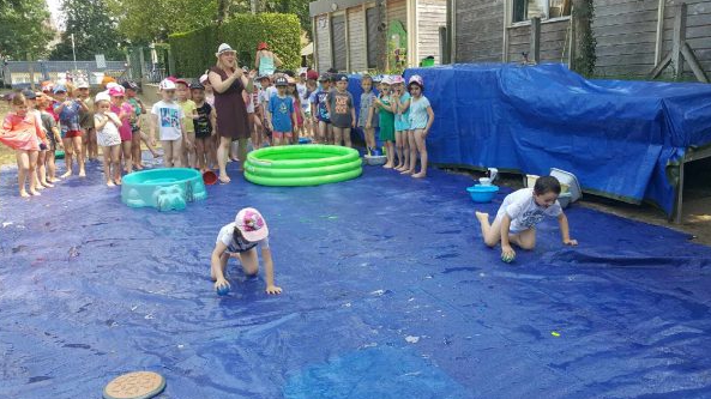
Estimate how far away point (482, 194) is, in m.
8.016
